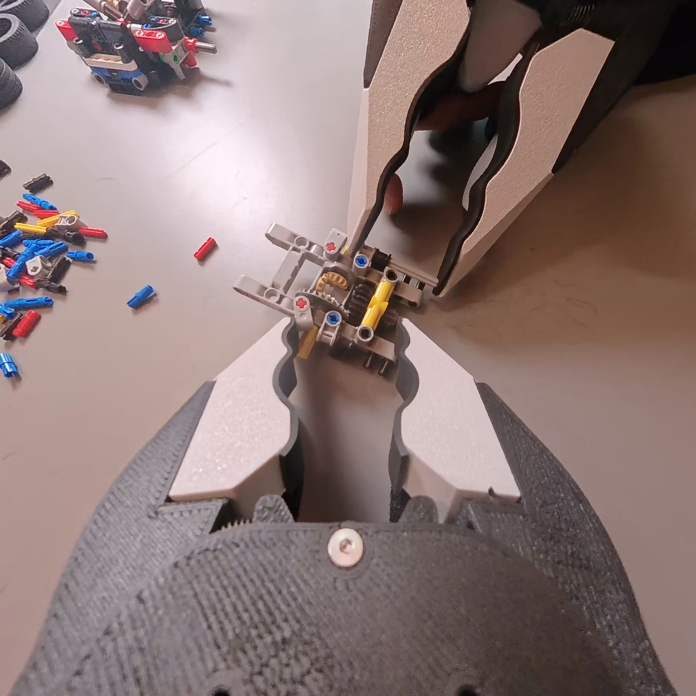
Could you tell me how far apart pixel (17, 381) and pixel (87, 392) really are? Use centimetres. Answer in JSON. Answer: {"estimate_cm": 4.1}
Could you tell me how far apart pixel (660, 402) and pixel (278, 93) really are? Use centimetres. Answer in JSON. Answer: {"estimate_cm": 30.0}
Could you tell me how far apart pixel (23, 637) and pixel (218, 347) really are? Use centimetres. Answer in JSON. Answer: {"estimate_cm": 14.4}
How far back from the lens is pixel (278, 93)? Use centimetres. Answer in JSON. Answer: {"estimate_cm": 21.4}
Estimate depth: pixel (23, 637). Use centimetres. Answer in JSON. Answer: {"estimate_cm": 12.3}
